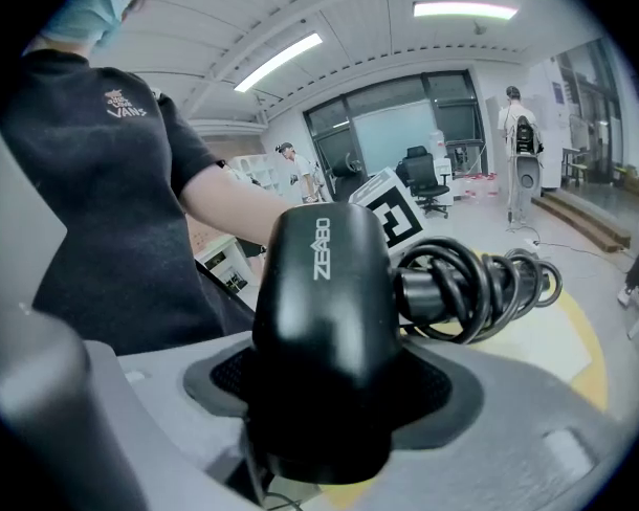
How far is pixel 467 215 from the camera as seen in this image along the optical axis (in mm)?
1918

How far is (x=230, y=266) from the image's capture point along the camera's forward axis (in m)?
2.356

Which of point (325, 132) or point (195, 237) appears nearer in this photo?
point (195, 237)

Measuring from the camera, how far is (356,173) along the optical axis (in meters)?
1.186

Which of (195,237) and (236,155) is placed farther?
(236,155)

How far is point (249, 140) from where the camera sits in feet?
10.135

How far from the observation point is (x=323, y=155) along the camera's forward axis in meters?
3.421

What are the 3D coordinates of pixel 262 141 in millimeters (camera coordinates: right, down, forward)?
(-1476, -2916, 3465)

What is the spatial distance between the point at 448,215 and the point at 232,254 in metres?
3.528

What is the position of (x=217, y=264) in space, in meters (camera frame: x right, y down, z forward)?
(-1.532, 0.132, 2.160)

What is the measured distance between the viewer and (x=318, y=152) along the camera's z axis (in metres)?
3.368

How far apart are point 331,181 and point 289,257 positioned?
4.082 m

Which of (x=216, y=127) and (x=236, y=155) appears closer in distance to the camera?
(x=216, y=127)

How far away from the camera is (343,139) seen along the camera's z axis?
306.5 cm

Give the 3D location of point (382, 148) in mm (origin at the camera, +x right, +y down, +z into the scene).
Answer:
(1317, -2258, 2833)

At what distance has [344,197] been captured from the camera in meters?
1.451

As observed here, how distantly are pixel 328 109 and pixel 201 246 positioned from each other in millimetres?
3736

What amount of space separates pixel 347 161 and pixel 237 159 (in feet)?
8.088

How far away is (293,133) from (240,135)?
47.53 inches

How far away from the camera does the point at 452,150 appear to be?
2212 mm

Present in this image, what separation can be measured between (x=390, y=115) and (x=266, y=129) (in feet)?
9.348
